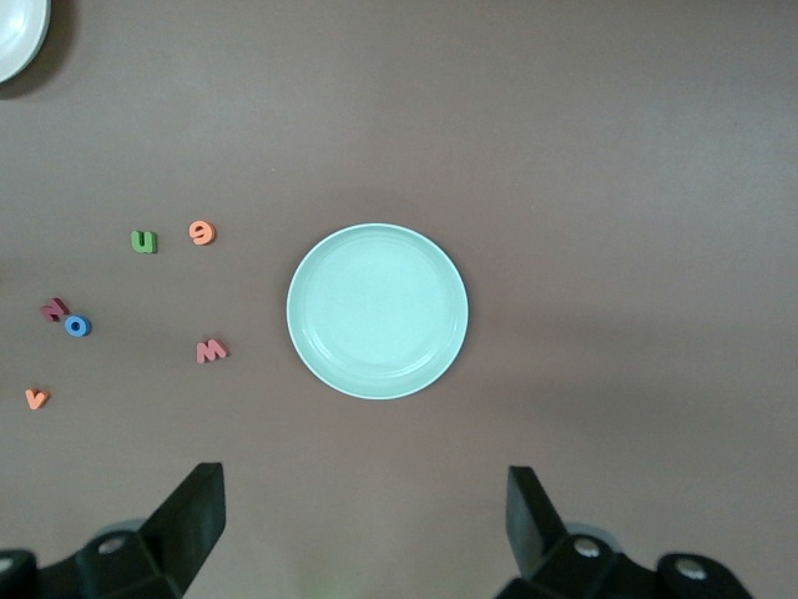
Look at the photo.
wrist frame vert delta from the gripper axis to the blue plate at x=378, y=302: up by 1.4 cm
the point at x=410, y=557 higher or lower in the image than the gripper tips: lower
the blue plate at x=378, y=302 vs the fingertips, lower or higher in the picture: higher
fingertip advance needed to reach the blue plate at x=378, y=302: 38.6 cm
